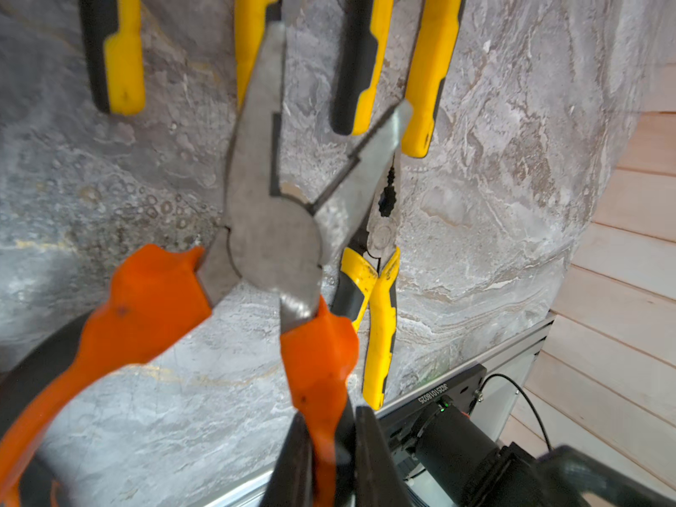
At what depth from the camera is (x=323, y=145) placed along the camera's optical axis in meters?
0.123

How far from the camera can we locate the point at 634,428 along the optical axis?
41.6 cm

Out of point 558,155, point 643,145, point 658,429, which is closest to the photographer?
point 558,155

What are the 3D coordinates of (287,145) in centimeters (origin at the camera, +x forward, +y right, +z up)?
(11.4, -2.0, 4.0)

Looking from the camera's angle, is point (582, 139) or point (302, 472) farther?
point (582, 139)

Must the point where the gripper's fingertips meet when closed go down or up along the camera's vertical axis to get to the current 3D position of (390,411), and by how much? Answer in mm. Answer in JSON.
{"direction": "down", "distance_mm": 82}

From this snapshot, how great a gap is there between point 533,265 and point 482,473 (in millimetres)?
211

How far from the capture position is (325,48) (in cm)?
10.9

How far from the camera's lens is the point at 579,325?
44.2 cm

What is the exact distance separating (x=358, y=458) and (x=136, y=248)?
0.094 meters

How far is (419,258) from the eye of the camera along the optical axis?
19.5 cm

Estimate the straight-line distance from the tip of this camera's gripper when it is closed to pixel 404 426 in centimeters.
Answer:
20.2

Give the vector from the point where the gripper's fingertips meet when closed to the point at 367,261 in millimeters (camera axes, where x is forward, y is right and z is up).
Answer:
(48, 16, 49)

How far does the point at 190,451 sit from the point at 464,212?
0.215 meters

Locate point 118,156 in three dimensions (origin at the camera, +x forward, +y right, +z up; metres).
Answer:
(0.086, -0.067, 0.027)

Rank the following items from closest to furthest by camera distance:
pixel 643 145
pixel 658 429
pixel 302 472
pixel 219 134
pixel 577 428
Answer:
pixel 302 472, pixel 219 134, pixel 643 145, pixel 658 429, pixel 577 428

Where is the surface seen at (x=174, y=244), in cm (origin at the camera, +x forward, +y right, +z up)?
(10.4, -6.0, 0.3)

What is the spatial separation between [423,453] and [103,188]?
1.047 feet

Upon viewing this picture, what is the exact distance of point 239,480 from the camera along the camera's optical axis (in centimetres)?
17.1

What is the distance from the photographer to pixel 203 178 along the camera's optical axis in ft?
0.332

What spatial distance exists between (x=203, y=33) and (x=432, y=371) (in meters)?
0.287

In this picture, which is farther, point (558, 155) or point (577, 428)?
point (577, 428)

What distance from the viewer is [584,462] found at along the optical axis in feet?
0.381

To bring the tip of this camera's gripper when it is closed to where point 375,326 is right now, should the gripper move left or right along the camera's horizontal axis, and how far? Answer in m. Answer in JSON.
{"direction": "right", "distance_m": 0.025}

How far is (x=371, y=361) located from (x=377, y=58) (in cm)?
16.2

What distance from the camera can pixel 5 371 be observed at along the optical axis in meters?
0.088

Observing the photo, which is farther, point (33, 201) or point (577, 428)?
point (577, 428)
